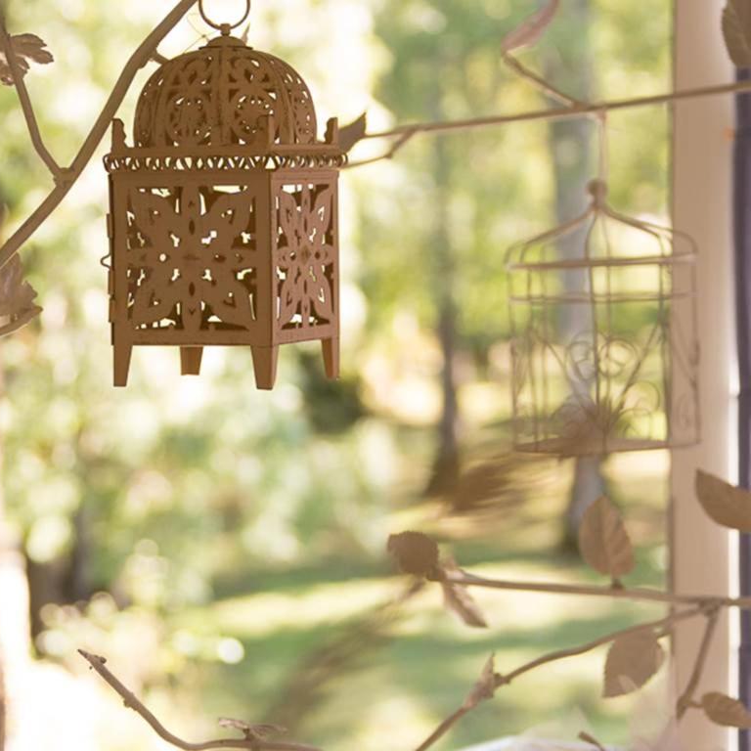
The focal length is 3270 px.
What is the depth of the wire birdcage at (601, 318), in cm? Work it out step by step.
Endpoints: (594, 179), (594, 455)
Physical size ≈ 17.8 cm
Size in pixels = 455 - 179 = 276 px
Depth = focal length * physical size / size in pixels = 3270 * 17.8 / 276 = 210.9 cm
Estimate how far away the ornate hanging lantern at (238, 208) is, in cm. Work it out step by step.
Endpoints: (226, 24), (221, 346)
Physical size ≈ 15.5 cm
Size in pixels = sqrt((226 - 221)^2 + (346 - 24)^2) = 322 px
Depth = focal length * physical size / size in pixels = 3270 * 15.5 / 322 = 157.4 cm
